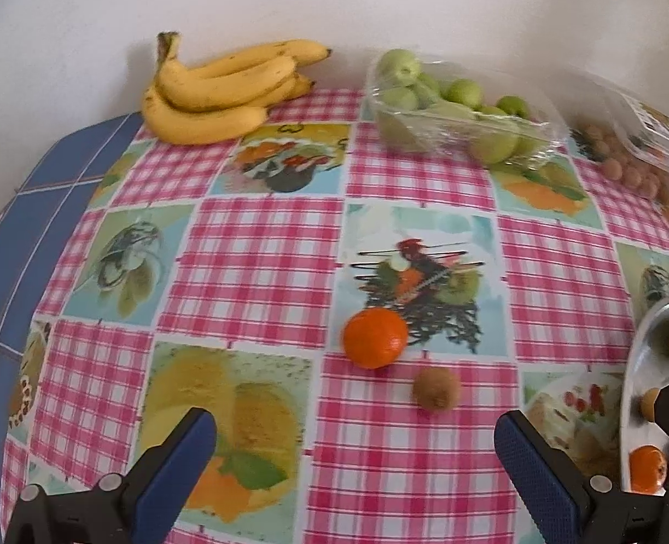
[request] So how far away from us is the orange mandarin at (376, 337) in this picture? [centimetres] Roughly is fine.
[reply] I'd say 17 centimetres.
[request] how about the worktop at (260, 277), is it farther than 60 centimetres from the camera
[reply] no
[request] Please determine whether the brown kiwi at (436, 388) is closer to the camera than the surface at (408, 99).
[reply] yes
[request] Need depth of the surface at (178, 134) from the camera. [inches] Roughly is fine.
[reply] I'd estimate 12 inches.
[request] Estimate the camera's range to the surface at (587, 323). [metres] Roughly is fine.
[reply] Estimated at 0.20 metres.
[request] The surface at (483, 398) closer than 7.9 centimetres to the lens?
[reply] no
